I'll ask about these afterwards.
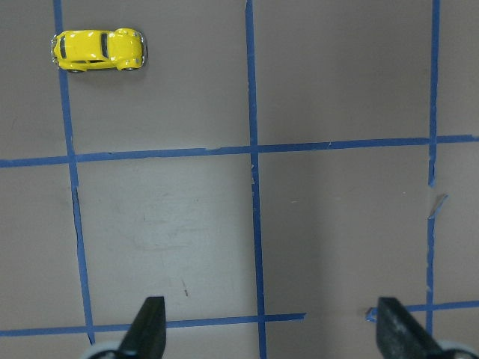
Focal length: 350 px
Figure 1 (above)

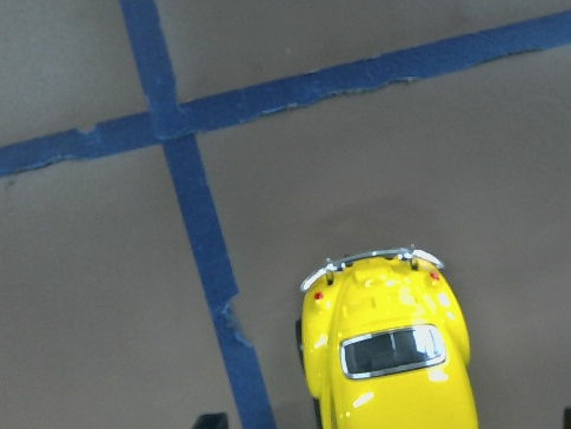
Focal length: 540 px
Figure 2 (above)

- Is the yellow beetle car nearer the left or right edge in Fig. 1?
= left
